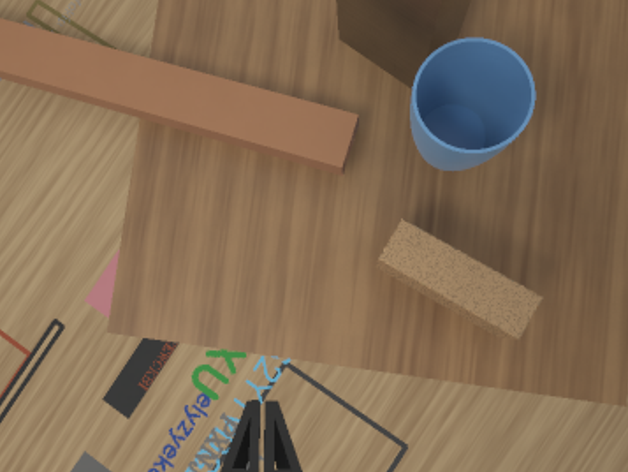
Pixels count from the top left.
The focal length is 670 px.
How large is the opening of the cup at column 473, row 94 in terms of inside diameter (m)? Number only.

0.056

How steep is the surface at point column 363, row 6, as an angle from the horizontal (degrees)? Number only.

90

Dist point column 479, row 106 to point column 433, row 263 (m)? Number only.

0.111

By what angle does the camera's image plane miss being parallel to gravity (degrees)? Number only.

82

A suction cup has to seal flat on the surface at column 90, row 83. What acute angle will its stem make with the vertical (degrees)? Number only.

1

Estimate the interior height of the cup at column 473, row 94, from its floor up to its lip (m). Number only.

0.076

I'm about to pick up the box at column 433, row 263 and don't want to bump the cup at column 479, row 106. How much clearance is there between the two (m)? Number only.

0.038

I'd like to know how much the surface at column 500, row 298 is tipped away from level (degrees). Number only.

0

